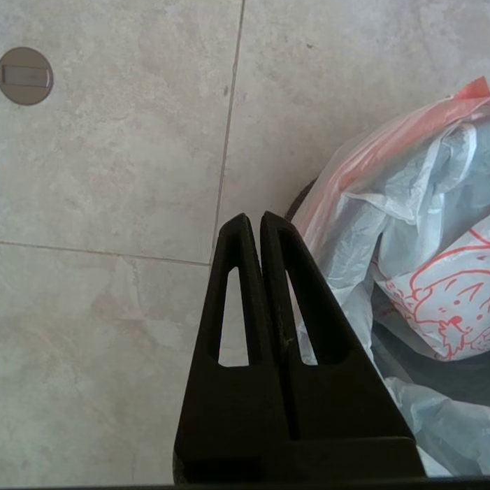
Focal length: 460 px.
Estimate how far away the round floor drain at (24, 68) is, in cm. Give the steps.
Actual span ~ 6.0 cm
Endpoints: (24, 47), (24, 105)
Span in the image = 105 - 47 = 58 px
Depth = focal length * actual span / span in the image = 460 * 6.0 / 58 = 47.6 cm
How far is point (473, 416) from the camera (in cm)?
29.2
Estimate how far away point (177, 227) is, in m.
0.528
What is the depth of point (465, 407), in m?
0.298
